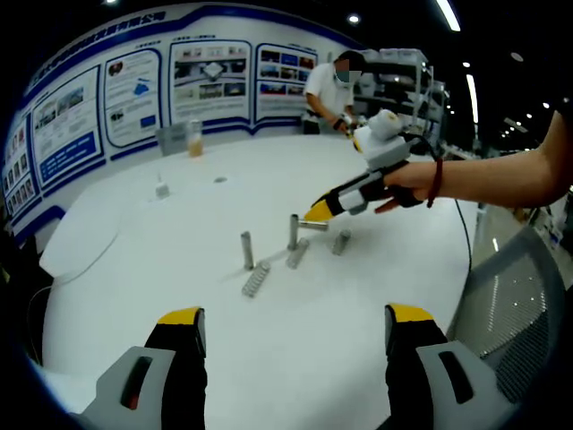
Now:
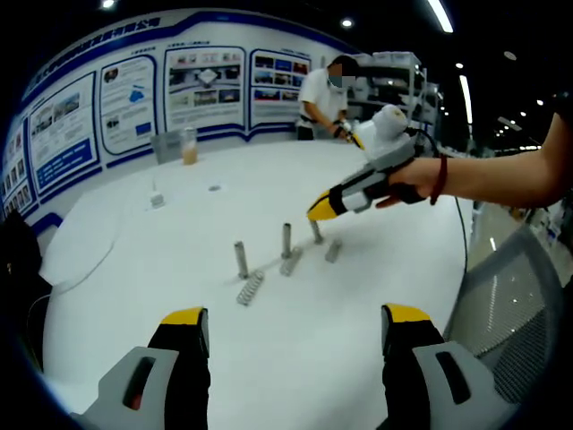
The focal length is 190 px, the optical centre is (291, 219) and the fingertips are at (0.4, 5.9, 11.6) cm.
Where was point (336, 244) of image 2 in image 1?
[343, 235]
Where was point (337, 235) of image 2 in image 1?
[344, 226]
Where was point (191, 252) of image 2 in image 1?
[195, 243]
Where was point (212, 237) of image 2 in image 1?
[217, 229]
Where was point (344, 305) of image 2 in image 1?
[349, 299]
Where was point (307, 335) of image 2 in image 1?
[312, 329]
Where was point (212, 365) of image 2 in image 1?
[212, 361]
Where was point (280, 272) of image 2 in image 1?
[286, 264]
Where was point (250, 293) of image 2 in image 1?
[255, 285]
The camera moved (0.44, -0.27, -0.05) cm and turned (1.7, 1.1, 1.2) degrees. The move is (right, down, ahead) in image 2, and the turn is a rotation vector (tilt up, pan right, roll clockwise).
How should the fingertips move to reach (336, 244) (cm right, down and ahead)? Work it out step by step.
In image 1: (343, 235)
Lens distortion: small
Corrected for the turn = (343, 235) rotated by (-1.7, -1.1, -1.2) degrees = (340, 240)
Disparity in x = 340 - 336 = 4 px, too small to triangulate
Depth ≈ 30.5 cm
Right of the camera ≈ 7.4 cm
Down from the camera ≈ 4.1 cm
From the fingertips = (right, down, depth) - fingertips = (7.4, 4.1, 30.5) - (0.4, 5.9, 11.6) = (7.0, -1.8, 18.9) cm
Would closing now pinch that exact spot? no
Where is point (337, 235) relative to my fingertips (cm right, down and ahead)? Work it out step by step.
In image 1: (344, 226)
Lens distortion: small
Corrected for the turn = (344, 226) rotated by (-1.7, -1.1, -1.2) degrees = (340, 231)
Disparity in y = 231 - 235 = -4 px, too small to triangulate
Depth ≈ 34.4 cm
Right of the camera ≈ 8.5 cm
Down from the camera ≈ 2.9 cm
From the fingertips = (right, down, depth) - fingertips = (8.5, 2.9, 34.4) - (0.4, 5.9, 11.6) = (8.1, -3.0, 22.8) cm
Would closing now pinch that exact spot? no
